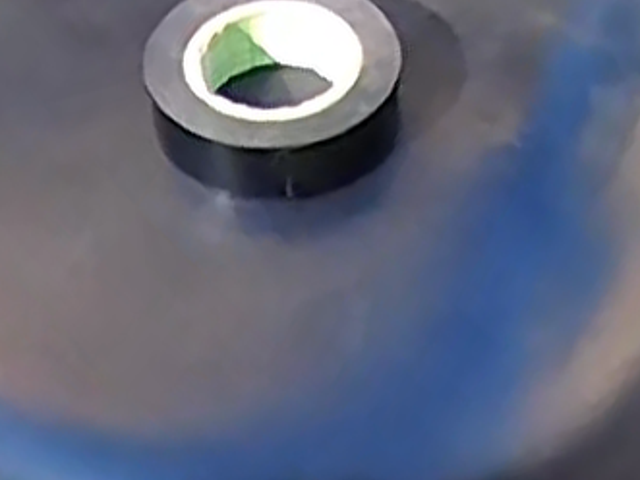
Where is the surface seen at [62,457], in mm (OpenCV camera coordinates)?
(-50, 42, 257)

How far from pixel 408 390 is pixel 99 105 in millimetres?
102

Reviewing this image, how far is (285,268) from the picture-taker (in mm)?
277

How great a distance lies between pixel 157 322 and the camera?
0.274 meters

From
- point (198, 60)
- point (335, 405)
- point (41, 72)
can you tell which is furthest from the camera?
point (41, 72)

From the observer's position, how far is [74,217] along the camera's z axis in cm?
29.2

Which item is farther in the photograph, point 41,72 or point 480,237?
point 41,72

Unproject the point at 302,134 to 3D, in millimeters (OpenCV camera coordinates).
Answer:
(-4, -22, 277)

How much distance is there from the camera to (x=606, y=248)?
296 millimetres

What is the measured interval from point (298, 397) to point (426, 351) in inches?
1.12

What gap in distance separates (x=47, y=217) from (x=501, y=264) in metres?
0.100

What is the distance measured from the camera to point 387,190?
287mm

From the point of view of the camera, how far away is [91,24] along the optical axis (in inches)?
13.04

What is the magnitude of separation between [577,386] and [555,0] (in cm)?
10.1

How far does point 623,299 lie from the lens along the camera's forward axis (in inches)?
11.68

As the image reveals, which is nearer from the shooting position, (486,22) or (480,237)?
(480,237)

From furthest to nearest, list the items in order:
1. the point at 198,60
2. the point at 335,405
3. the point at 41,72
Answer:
the point at 41,72 > the point at 198,60 > the point at 335,405

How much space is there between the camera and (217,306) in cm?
27.5

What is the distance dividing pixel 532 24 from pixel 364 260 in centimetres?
8.2

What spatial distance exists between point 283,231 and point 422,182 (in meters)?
0.033

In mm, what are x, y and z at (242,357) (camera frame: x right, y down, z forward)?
(-16, 24, 268)

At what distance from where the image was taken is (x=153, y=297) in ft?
0.910

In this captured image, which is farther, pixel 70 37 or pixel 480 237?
pixel 70 37
